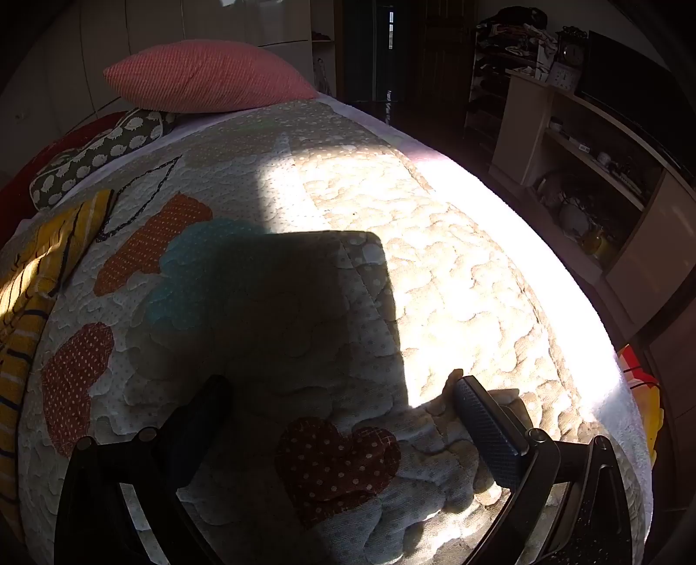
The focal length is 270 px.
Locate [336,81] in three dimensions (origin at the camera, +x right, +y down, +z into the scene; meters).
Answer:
(-0.069, -2.023, 1.867)

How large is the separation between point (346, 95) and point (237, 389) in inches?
115.95

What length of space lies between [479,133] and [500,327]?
6.374 feet

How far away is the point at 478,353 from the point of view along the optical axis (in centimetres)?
11.3

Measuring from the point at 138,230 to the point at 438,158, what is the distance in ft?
0.971

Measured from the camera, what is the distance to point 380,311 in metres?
0.124

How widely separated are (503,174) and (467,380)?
149.9cm

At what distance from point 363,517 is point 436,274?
0.121 m

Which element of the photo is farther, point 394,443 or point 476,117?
point 476,117

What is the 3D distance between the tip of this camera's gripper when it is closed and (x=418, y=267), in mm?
68

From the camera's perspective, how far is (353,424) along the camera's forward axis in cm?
9.5

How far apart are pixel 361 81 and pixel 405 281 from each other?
9.593 ft

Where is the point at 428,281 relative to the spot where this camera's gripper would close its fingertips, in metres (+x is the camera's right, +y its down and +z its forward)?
(0.043, -0.046, 0.006)

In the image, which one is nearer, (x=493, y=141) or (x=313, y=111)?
(x=313, y=111)

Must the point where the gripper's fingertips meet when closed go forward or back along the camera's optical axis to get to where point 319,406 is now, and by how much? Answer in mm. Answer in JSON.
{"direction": "back", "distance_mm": 30}

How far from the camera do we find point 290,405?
9.9 centimetres

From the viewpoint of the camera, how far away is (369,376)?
0.107 meters

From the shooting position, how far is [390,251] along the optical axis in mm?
146

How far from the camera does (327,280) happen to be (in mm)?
134

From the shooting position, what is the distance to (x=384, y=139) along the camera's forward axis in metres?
0.244

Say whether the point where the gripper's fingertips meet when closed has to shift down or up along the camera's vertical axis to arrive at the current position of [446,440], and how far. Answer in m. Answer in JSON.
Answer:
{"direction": "down", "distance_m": 0.020}

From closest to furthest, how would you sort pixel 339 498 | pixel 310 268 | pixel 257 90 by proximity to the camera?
pixel 339 498
pixel 310 268
pixel 257 90

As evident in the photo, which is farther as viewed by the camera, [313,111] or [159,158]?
[313,111]

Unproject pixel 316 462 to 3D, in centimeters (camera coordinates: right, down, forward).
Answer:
(-1.0, 6.0, 8.5)

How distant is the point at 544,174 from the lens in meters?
0.992

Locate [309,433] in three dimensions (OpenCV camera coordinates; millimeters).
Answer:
(-13, 51, 92)

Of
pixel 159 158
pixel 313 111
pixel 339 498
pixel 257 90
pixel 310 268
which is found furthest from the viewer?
pixel 257 90
